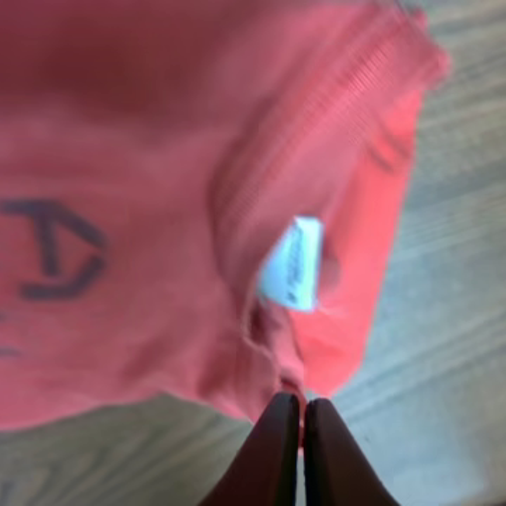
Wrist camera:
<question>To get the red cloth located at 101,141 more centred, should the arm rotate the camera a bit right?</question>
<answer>no</answer>
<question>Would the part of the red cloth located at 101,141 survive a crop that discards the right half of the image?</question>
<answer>yes</answer>
